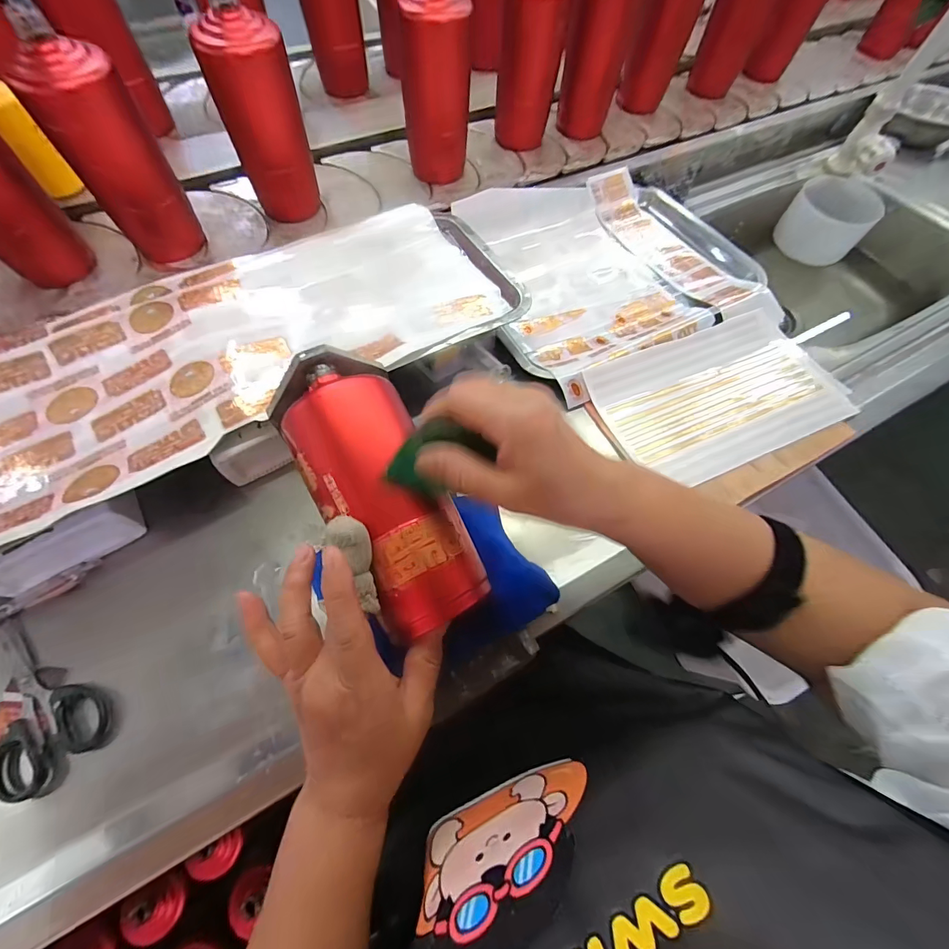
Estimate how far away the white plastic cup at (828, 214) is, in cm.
69.8
